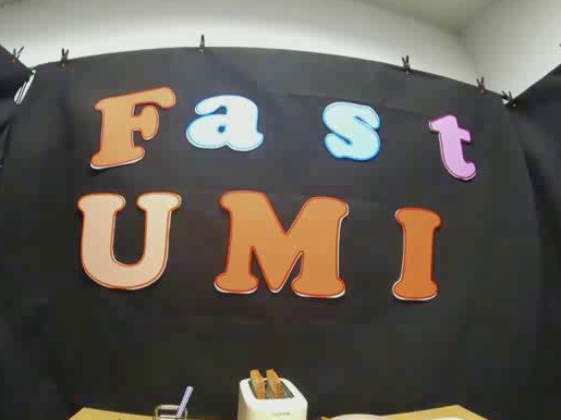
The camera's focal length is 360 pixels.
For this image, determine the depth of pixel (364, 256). 984 millimetres.
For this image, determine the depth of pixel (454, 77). 1443 millimetres.
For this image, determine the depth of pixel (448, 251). 1055 millimetres.
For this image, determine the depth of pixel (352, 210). 1024 millimetres.
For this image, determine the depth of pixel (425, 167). 1143 millimetres.
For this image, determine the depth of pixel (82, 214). 878 millimetres.
